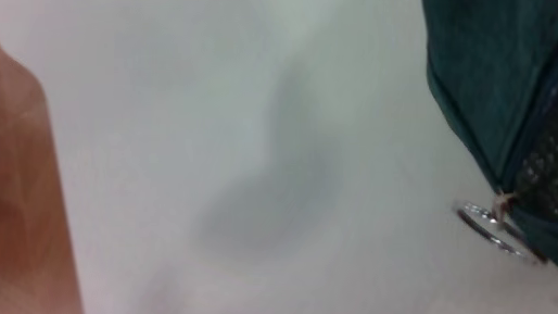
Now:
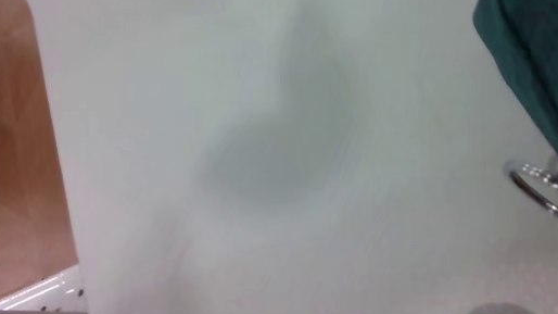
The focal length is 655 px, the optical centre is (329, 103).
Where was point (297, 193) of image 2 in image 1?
[288, 245]
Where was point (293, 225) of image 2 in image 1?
[285, 275]
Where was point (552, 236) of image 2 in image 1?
[513, 272]
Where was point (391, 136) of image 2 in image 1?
[368, 189]
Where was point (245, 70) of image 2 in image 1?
[239, 135]
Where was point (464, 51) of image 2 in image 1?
[428, 111]
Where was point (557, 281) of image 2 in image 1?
out of view
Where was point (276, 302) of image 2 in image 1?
out of view
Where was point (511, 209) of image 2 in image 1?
[477, 249]
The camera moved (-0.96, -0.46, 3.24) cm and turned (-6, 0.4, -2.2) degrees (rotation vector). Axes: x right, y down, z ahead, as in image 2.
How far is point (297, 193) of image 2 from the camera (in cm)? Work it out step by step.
Match in image 1: (288, 245)
Lens distortion: small
Corrected for the turn = (288, 245) rotated by (6, -0.4, 2.2) degrees = (280, 173)
Disparity in y = 173 - 193 = -20 px
Pixels from centre = 173 - 103 = 70 px
Depth = (focal length · move down - pixels from centre · move ahead) / disparity = (655 · (-0.46) - 70 · 3.24) / (-20) = (-301.3 - 226.8) / (-20) = -528.1 / (-20) = 26.4 cm
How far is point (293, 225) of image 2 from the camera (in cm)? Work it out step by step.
Match in image 1: (285, 275)
Lens distortion: small
Corrected for the turn = (285, 275) rotated by (6, -0.4, 2.2) degrees = (276, 202)
Disparity in y = 202 - 225 = -23 px
Pixels from centre = 202 - 103 = 99 px
Depth = (focal length · move down - pixels from centre · move ahead) / disparity = (655 · (-0.46) - 99 · 3.24) / (-23) = (-301.3 - 320.76) / (-23) = -622.06 / (-23) = 27.0 cm
